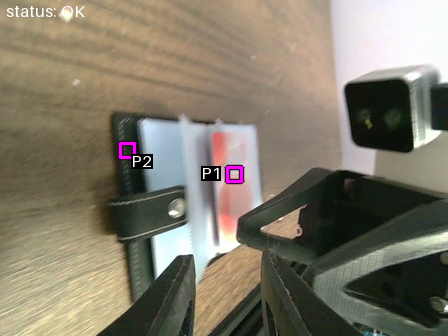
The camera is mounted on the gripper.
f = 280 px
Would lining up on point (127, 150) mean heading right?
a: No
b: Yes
a
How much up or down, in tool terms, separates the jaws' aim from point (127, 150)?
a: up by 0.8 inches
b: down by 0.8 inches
a
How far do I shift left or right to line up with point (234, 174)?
Right by 0.2 inches
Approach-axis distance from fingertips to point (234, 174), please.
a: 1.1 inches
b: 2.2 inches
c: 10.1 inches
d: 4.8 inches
d
